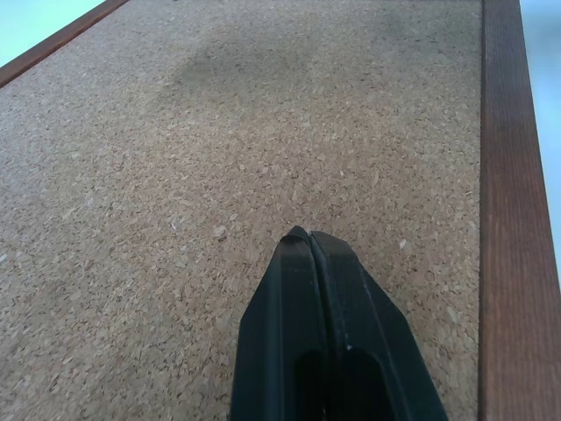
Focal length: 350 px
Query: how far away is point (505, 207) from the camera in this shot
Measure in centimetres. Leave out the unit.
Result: 11.1
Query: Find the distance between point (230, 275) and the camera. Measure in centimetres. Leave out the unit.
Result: 10.8
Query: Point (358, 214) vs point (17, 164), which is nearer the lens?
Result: point (358, 214)
